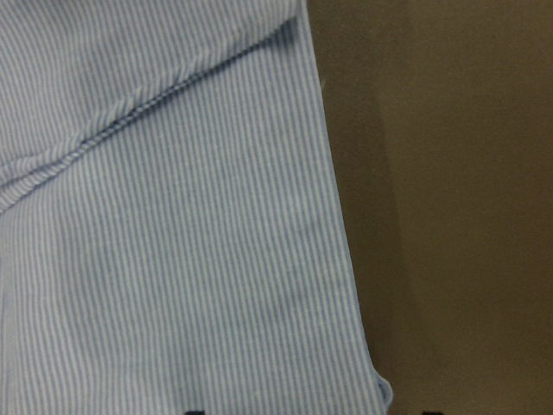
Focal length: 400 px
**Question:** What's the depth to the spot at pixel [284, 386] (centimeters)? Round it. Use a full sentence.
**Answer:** From the viewpoint of this photo, the spot at pixel [284, 386] is 16cm away.

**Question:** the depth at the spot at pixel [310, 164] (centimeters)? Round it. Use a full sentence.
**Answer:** The z-distance from the camera to the spot at pixel [310, 164] is 15cm.

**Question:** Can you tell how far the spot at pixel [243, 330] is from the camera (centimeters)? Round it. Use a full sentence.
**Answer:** The estimated depth of the spot at pixel [243, 330] from the camera is 16cm.

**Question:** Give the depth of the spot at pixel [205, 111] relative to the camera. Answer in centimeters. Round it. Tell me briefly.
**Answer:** The depth of the spot at pixel [205, 111] is 16cm.

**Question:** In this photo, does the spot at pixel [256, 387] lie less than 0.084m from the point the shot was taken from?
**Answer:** No

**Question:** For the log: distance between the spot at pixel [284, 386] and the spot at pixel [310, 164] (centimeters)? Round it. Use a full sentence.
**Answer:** The vector from the spot at pixel [284, 386] to the spot at pixel [310, 164] has a length of 9cm.

